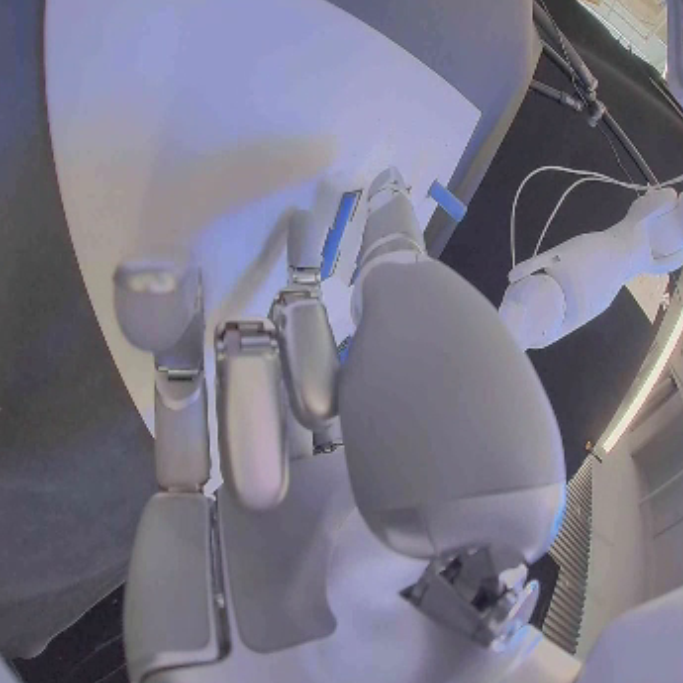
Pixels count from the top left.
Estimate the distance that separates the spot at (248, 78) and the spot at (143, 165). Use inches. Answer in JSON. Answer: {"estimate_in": 1.5}
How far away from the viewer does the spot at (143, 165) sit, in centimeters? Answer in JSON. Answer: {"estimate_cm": 5.6}
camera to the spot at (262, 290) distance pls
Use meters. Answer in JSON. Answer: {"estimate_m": 0.141}
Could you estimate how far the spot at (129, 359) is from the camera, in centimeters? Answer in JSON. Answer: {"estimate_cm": 9.3}
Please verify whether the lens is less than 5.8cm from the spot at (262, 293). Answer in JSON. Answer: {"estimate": false}
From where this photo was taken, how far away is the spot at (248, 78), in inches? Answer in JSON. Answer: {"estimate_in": 2.4}
